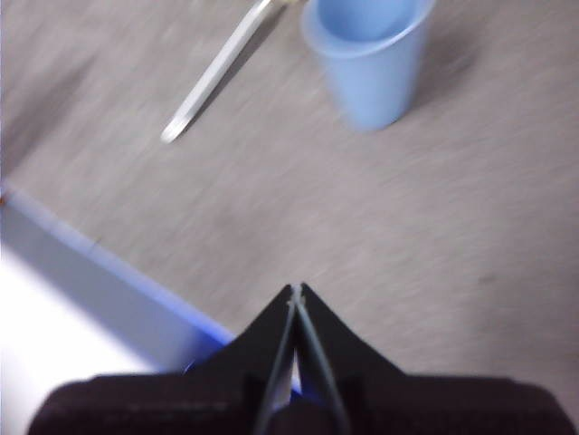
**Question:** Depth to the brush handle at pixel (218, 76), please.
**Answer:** 44.2 cm

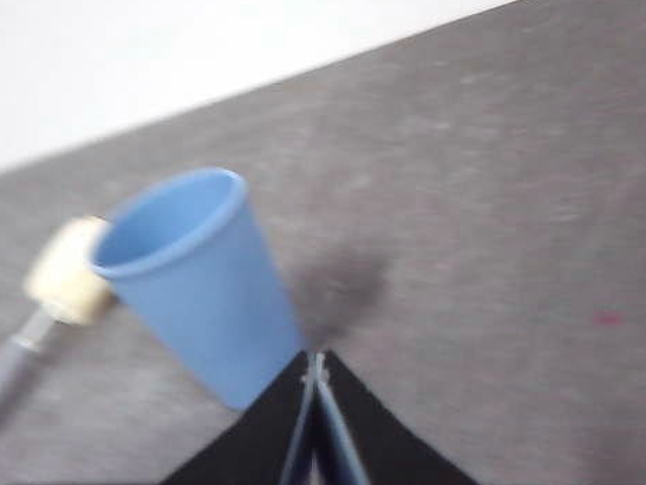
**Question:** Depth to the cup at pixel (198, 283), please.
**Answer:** 27.9 cm

